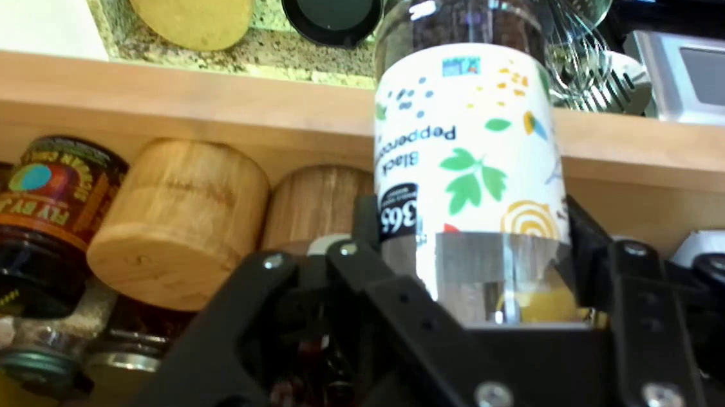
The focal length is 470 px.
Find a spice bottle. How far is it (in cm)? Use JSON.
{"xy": [468, 162], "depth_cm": 13.2}
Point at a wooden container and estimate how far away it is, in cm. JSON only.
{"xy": [176, 236], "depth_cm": 23.8}
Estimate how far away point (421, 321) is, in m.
0.089
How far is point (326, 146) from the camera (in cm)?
27.6
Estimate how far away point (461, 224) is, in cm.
12.5
